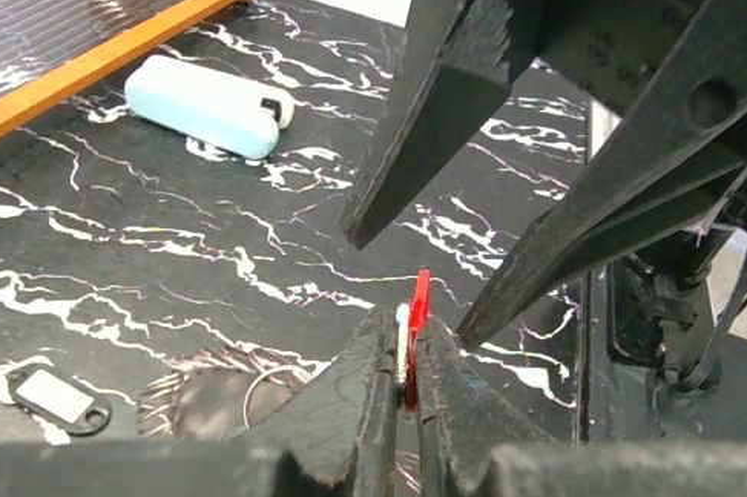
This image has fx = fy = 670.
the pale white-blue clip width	5.0 centimeters
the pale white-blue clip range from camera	43.1 centimeters
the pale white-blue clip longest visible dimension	10.6 centimeters
